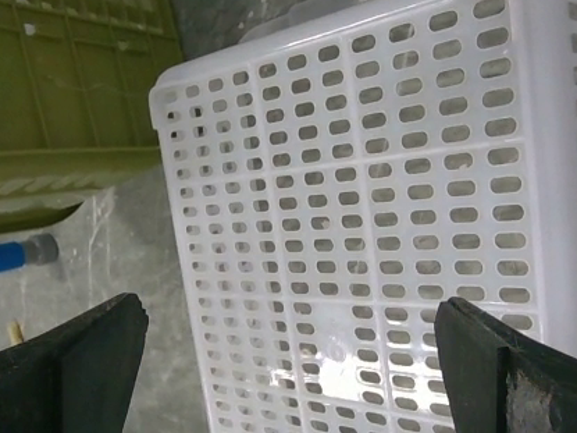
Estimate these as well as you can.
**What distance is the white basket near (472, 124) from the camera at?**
Roughly 18.2 centimetres

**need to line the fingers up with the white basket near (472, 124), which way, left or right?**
Right

